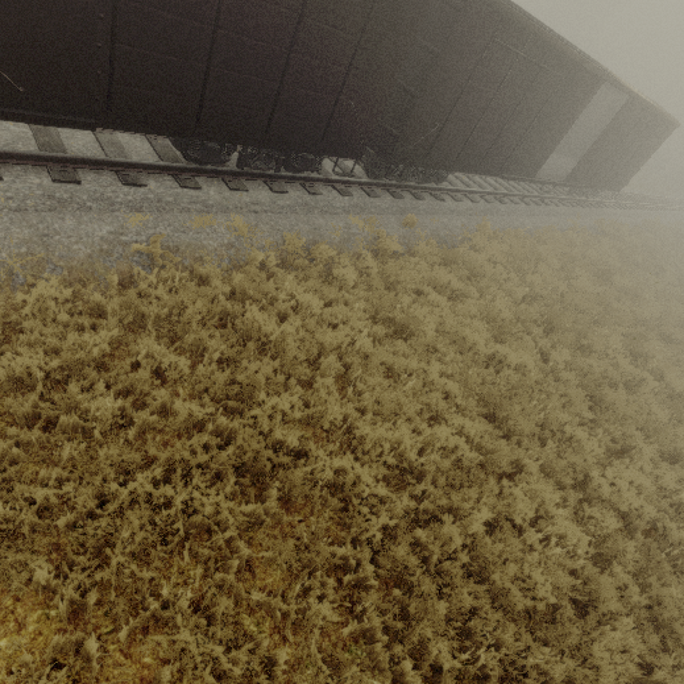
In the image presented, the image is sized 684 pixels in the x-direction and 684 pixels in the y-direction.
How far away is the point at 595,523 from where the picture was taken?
674 cm

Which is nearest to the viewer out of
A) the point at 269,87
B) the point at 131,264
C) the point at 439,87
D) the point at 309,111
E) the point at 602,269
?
the point at 131,264

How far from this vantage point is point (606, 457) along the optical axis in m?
8.42

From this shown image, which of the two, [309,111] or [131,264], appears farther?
[309,111]

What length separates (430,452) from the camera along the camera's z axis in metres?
6.23

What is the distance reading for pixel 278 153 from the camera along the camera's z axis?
8488mm

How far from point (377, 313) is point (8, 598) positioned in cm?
658

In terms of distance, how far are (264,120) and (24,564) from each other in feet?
23.0

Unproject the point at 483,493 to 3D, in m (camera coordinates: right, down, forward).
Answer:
(1.81, 1.94, 5.65)

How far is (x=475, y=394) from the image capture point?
7435 millimetres

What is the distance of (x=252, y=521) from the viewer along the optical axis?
459cm

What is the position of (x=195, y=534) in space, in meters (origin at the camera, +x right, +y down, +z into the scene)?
(-1.55, 2.01, 4.52)

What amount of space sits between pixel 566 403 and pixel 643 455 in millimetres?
1745

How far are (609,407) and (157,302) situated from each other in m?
8.88

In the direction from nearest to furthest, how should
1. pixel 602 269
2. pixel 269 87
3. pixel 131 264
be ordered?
pixel 131 264 < pixel 269 87 < pixel 602 269

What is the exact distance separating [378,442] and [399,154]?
7.25 m

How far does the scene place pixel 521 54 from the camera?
32.3 ft

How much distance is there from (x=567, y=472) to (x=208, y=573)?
5.96m

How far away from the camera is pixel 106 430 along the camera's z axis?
4.65 meters

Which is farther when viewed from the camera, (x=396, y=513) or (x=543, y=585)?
(x=543, y=585)

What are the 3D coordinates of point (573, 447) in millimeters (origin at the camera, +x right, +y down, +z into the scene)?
(4080, 1833, 7714)

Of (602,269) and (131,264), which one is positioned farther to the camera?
(602,269)

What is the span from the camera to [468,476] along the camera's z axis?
21.5ft
